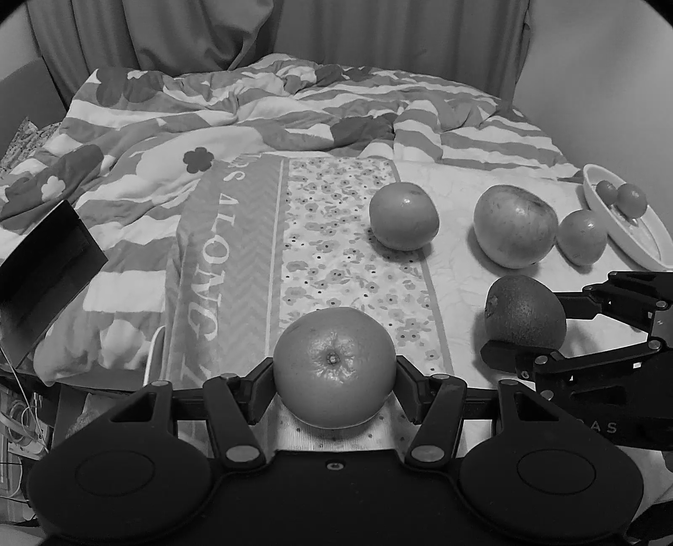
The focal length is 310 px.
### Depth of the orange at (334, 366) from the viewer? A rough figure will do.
Its depth is about 124 millimetres.

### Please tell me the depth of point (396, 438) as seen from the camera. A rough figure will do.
The depth is 163 millimetres.

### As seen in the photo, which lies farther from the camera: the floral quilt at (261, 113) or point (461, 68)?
Point (461, 68) is further.

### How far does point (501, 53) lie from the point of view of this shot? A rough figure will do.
It's about 969 millimetres away.

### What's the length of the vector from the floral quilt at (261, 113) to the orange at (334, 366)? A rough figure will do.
Estimated: 797 millimetres.

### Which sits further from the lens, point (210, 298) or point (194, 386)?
Probably point (210, 298).

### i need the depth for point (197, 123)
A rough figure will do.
Point (197, 123) sits about 666 millimetres away.

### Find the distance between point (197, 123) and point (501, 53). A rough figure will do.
Somewhere around 1330 millimetres.

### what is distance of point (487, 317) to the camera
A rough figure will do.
Its depth is about 180 millimetres.

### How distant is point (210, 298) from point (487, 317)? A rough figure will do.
About 183 millimetres, straight-line.

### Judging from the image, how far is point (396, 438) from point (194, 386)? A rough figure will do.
117 millimetres

